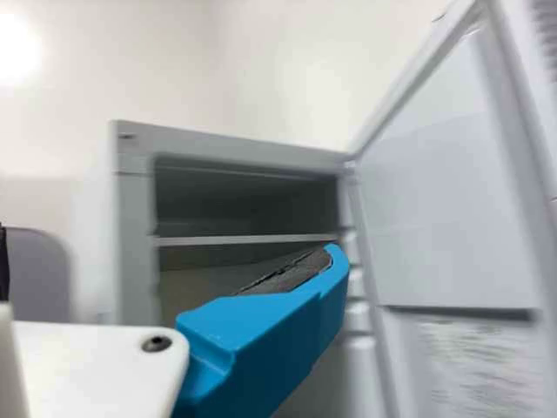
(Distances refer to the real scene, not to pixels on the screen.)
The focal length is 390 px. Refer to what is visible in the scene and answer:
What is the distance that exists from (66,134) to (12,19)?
0.212 metres

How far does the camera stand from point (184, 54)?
75.0cm

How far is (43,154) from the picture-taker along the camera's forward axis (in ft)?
1.969

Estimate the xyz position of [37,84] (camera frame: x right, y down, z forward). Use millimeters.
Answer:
(-378, -194, 620)

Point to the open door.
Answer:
(448,205)

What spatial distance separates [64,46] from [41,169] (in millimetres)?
220

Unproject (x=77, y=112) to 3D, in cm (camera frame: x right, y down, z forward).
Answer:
(-32.3, -15.4, 63.6)

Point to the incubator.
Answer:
[137,222]

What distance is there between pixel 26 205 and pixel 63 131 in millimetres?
139

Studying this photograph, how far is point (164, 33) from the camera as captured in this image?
2.442ft

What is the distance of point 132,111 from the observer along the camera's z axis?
67.6cm

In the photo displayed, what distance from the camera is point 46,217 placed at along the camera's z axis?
0.549 metres

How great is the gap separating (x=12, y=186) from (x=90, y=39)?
0.295 metres

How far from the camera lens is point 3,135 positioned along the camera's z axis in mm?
584

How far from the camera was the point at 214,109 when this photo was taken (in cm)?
74.5

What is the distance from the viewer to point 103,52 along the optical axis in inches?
26.86
